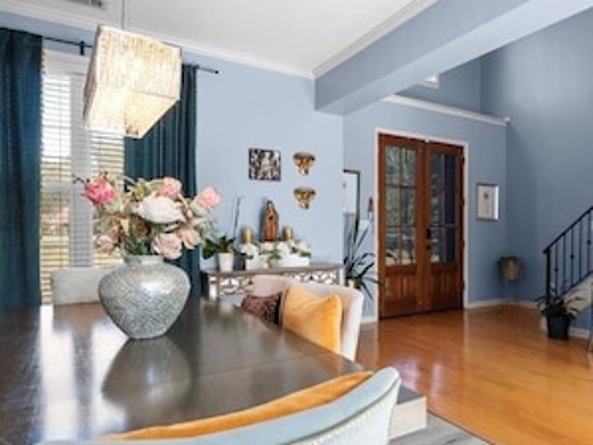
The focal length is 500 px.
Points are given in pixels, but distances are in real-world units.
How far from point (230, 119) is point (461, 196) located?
335cm

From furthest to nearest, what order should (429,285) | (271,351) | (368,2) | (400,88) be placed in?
(429,285) > (400,88) > (368,2) > (271,351)

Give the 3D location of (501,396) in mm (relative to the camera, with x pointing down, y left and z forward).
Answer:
(1151, -1350, 3078)

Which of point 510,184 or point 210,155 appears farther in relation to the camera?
point 510,184

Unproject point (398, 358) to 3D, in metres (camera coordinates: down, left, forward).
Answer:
(1.15, -0.88, 4.13)

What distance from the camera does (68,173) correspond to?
13.9 feet

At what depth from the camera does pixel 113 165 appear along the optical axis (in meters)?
4.33

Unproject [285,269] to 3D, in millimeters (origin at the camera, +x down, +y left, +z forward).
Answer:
(407, 41, 4465)

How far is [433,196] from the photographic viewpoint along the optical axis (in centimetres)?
634

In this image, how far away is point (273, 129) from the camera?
16.0ft

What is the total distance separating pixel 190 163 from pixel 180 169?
0.30ft

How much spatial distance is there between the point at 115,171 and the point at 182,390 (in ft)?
10.8

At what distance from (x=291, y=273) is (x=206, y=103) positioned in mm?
1633

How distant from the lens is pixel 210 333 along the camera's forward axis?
6.50 feet

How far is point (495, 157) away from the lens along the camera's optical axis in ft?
22.1

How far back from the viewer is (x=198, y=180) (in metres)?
4.58

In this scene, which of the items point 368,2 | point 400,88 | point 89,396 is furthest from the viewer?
point 400,88

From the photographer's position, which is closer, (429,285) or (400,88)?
(400,88)

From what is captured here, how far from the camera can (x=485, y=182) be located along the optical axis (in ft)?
21.7

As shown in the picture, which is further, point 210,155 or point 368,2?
point 210,155

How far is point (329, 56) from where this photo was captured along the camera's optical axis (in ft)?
14.9

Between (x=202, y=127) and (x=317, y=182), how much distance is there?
1167mm

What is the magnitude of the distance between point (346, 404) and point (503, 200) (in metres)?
6.79
